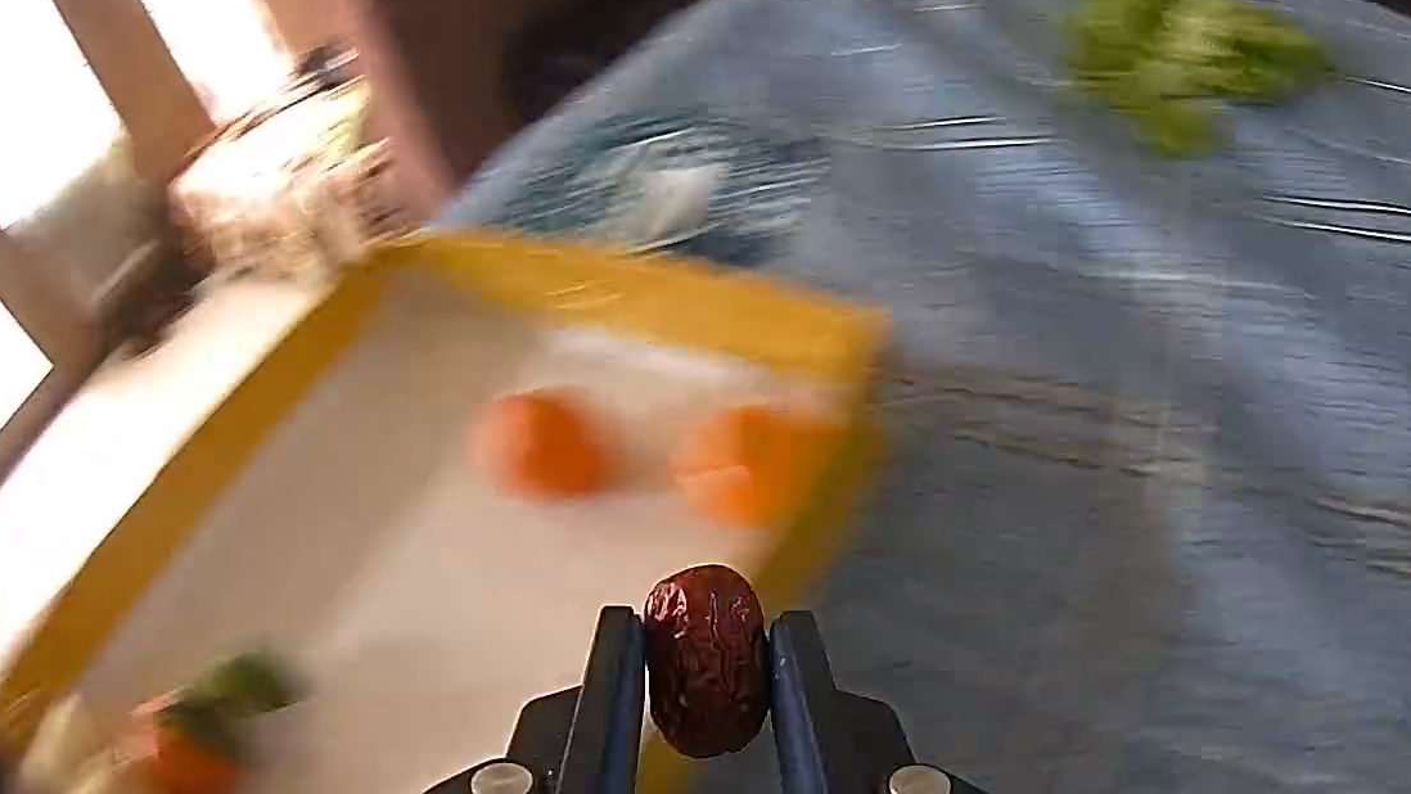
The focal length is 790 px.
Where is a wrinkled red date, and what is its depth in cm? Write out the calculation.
Pixel: (706, 655)
Edge pixels: (699, 566), (717, 756)
Apparent size = sqrt((717 - 699)^2 + (756 - 566)^2) = 191 px
Physical size: about 2.9 cm
Distance = focal length * physical size / apparent size = 790 * 2.9 / 191 = 12.0 cm
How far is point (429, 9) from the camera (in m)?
1.092
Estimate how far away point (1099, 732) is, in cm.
15.4
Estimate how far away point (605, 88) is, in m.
0.428
